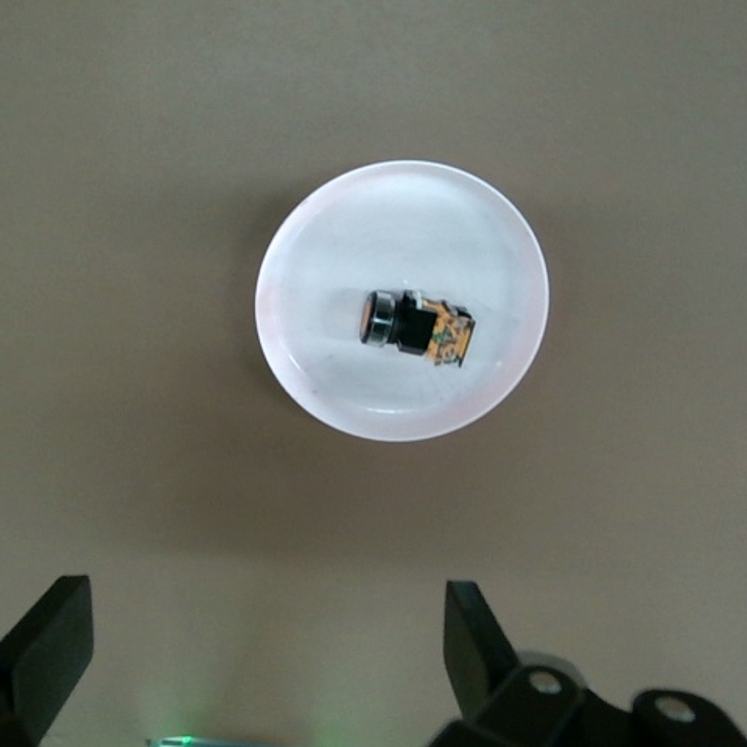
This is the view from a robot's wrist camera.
[request] Need the left-right offset of the white plate at <425, 226> wrt the fingertips. [cm] Answer in JSON. Use signs: + is left.
[reply] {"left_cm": -8.3}
[request] Figure out if the end effector must move up or down in its own image frame to point at the white plate at <425, 226>. Answer in JSON.
[reply] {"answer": "up"}
[request] How deep is the white plate at <425, 226> relative to the fingertips, in the gripper's pointing direction (cm)? Answer in JSON.
[reply] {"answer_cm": 22.8}
